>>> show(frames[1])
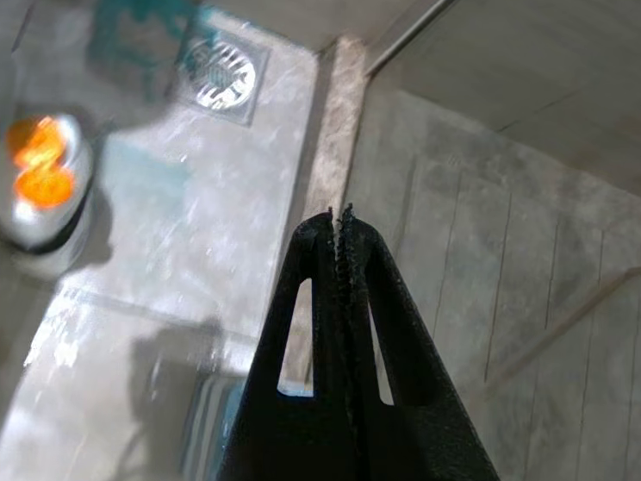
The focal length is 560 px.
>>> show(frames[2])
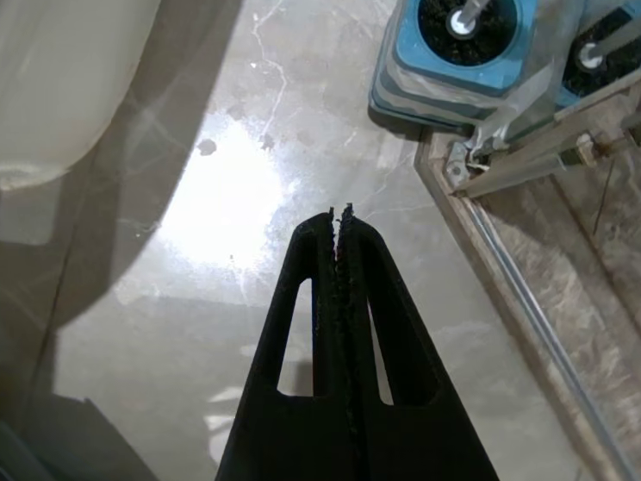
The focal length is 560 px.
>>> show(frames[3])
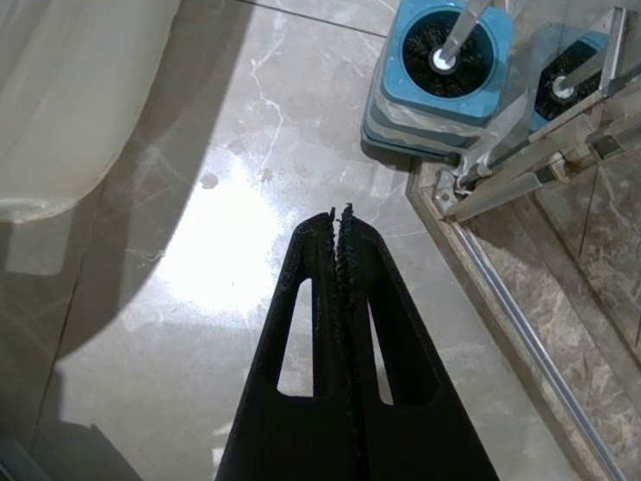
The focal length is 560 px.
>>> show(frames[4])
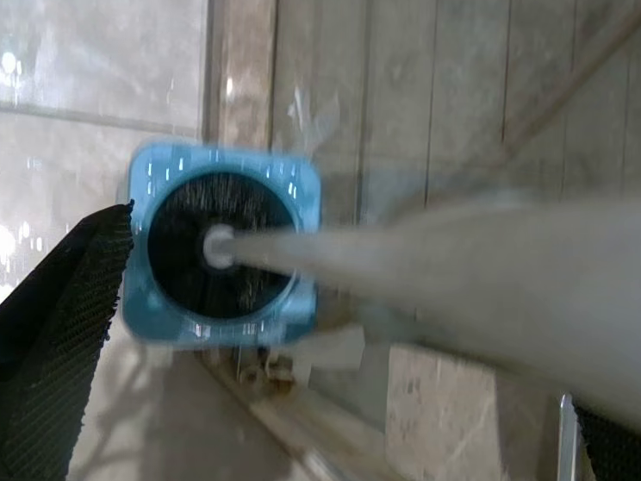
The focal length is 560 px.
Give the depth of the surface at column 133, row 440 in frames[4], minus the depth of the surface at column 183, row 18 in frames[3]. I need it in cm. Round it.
-23
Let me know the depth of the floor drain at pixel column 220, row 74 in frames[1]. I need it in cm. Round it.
65
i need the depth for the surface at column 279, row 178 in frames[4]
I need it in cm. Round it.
29
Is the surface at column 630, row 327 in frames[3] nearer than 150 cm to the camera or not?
Yes.
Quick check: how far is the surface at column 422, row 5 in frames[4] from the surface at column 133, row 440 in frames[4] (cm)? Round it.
46
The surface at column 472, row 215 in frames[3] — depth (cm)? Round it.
55
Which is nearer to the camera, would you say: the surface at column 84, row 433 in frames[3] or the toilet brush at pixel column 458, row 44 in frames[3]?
toilet brush at pixel column 458, row 44 in frames[3]
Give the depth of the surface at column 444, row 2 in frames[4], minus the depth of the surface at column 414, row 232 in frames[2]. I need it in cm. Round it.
-8
